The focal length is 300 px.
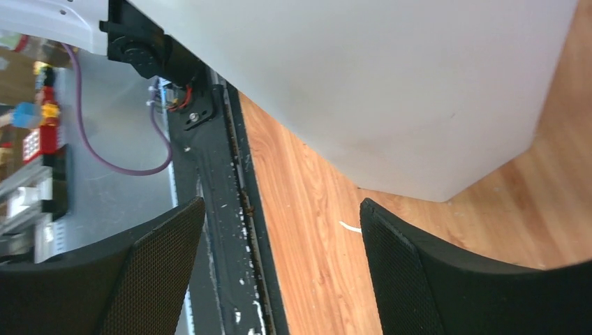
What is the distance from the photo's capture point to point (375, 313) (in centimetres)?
30.4

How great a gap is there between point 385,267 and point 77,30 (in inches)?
16.53

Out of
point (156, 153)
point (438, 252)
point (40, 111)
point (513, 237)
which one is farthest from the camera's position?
point (40, 111)

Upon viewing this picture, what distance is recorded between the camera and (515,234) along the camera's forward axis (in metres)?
0.258

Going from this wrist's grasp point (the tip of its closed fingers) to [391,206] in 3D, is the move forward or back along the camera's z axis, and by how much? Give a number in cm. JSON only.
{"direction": "forward", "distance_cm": 16.4}

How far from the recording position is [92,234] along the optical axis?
0.571 meters

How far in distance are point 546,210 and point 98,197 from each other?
68.0 cm

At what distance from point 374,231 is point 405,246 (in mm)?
34

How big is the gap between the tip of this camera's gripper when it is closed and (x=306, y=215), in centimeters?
21.5

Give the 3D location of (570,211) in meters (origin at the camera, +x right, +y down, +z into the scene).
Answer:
(0.226, 0.038, 0.243)

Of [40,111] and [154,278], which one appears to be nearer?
[154,278]

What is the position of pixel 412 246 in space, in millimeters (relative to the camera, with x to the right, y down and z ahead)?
(34, 23, 86)

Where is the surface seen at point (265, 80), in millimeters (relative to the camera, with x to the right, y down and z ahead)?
(-11, -34, 119)

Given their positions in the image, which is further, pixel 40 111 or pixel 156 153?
pixel 40 111

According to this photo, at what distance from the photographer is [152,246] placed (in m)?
0.096

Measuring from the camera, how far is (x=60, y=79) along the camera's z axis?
75.3 centimetres

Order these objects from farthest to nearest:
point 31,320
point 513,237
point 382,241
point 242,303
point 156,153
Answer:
point 156,153
point 242,303
point 513,237
point 382,241
point 31,320

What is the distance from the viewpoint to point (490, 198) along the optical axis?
0.889ft

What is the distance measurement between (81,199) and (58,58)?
37.6 cm

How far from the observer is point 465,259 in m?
0.075

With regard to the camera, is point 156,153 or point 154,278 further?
point 156,153

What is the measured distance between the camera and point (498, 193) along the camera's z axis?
26.8 cm

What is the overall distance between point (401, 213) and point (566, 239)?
0.130 m

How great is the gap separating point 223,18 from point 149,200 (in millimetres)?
479

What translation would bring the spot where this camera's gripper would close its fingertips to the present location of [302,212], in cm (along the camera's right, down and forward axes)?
(1.7, 3.7, 21.3)

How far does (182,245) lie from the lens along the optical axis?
0.121 m

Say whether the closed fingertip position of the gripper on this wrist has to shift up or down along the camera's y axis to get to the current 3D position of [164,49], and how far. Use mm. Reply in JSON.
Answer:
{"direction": "up", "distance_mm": 177}
